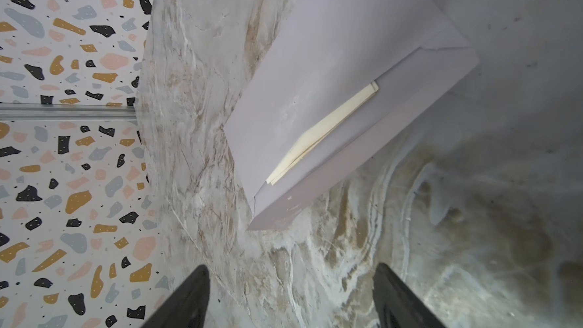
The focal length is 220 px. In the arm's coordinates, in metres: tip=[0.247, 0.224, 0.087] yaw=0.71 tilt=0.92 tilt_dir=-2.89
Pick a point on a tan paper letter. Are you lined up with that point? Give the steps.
Tan paper letter: at (322, 128)
Spot straight below the gripper: (374, 225)
Error right in the image ≈ -0.043 m
Error up in the image ≈ 0.056 m
Image right, in the arm's axes = (cos(yaw), sin(yaw)) = (cos(0.71), sin(0.71)) = (0.758, 0.652)
Image up, in the arm's axes = (-sin(yaw), cos(yaw)) = (-0.652, 0.758)
Move = error right * image right + error up * image up = -0.043 * (0.758, 0.652) + 0.056 * (-0.652, 0.758) = (-0.069, 0.014) m
Goal = tip + move = (0.247, 0.224) + (-0.069, 0.014) = (0.178, 0.238) m
Length of the move = sqrt((-0.069)^2 + 0.014^2) = 0.070 m
Lined up (within 0.02 m)? 0.070 >= 0.02, so no
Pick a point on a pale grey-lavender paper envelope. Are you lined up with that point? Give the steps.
Pale grey-lavender paper envelope: at (322, 56)
Spot straight below the gripper: (374, 225)
Error right in the image ≈ -0.043 m
Error up in the image ≈ 0.105 m
Image right, in the arm's axes = (cos(yaw), sin(yaw)) = (cos(0.71), sin(0.71)) = (0.758, 0.652)
Image up, in the arm's axes = (-sin(yaw), cos(yaw)) = (-0.652, 0.758)
Move = error right * image right + error up * image up = -0.043 * (0.758, 0.652) + 0.105 * (-0.652, 0.758) = (-0.101, 0.052) m
Goal = tip + move = (0.247, 0.224) + (-0.101, 0.052) = (0.146, 0.276) m
Length of the move = sqrt((-0.101)^2 + 0.052^2) = 0.114 m
Lined up (within 0.02 m)? 0.114 >= 0.02, so no
